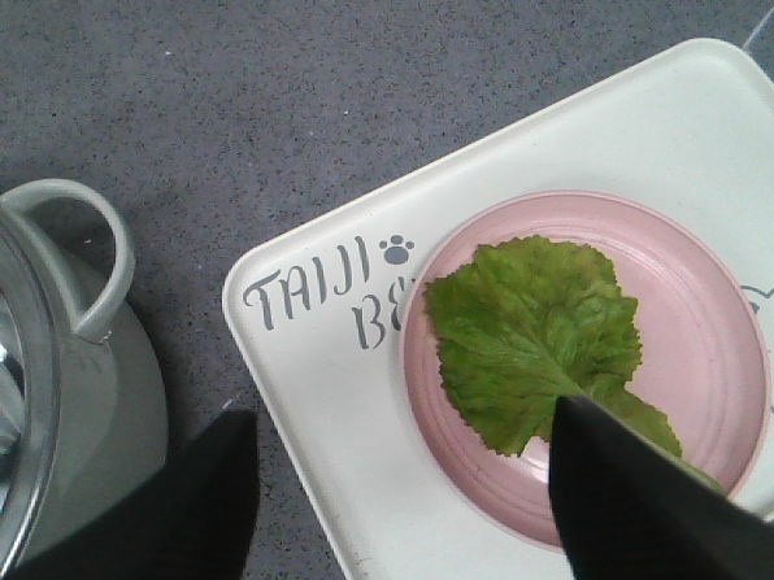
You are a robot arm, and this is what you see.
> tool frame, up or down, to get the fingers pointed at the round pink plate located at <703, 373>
In the gripper frame, pointing straight at the round pink plate located at <703, 373> requires the gripper to move down.
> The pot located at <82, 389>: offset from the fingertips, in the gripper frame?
The fingertips will meet the pot located at <82, 389> after a gripper-frame move of 12.3 cm to the left, 5.9 cm down and 12.0 cm forward.
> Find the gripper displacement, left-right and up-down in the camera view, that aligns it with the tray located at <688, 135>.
Move the gripper 19.1 cm to the right and 0.8 cm up.
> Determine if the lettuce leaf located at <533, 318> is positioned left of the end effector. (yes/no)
No
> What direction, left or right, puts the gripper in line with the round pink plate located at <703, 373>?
From what I can see, right.
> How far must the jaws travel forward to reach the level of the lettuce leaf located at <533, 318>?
22.8 cm forward.
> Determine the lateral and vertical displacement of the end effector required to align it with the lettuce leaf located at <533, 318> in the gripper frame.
The sideways and vertical offset from the gripper's axis to the lettuce leaf located at <533, 318> is 7.8 cm to the right and 8.0 cm down.
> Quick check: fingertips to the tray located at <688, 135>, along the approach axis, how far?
Around 31.9 cm to go.
